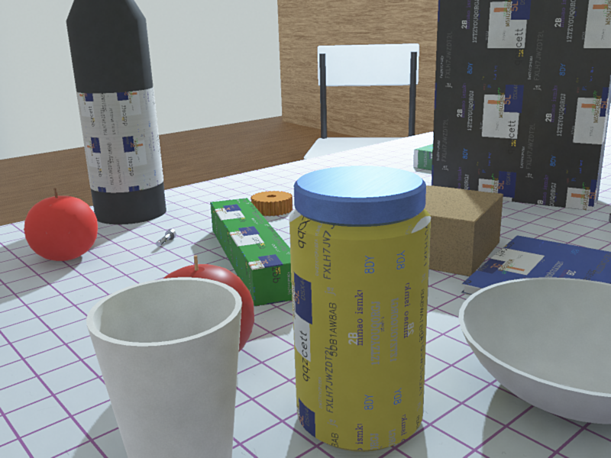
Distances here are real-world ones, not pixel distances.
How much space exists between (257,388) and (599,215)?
50.4 cm

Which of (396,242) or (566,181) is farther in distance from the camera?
(566,181)

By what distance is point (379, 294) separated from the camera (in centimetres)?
30.7

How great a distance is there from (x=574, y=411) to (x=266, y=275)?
0.261 m

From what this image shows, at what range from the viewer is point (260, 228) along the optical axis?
604 mm

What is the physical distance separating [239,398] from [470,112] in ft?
1.707

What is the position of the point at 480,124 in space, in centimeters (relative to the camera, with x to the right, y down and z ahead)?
(21.8, -13.0, 77.3)

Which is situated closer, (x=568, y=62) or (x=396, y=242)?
(x=396, y=242)

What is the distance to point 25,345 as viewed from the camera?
18.48 inches

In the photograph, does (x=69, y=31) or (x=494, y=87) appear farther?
(x=494, y=87)

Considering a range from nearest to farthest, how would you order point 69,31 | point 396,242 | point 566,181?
1. point 396,242
2. point 69,31
3. point 566,181

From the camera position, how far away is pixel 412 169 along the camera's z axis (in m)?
0.962

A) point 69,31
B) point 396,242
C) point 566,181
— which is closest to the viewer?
point 396,242

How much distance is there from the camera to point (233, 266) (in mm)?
598

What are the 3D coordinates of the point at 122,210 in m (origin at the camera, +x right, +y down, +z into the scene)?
(-0.218, -0.022, 0.735)

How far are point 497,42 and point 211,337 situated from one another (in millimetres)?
592

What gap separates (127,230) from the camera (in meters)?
0.719

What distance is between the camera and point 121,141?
27.96 inches

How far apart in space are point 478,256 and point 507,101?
262 mm

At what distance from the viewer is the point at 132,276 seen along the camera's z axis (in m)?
0.590

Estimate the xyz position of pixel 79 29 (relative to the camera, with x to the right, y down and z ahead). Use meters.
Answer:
(-0.245, -0.217, 0.672)

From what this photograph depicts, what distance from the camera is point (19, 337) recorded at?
48.2 cm

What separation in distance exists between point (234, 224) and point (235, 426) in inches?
11.07
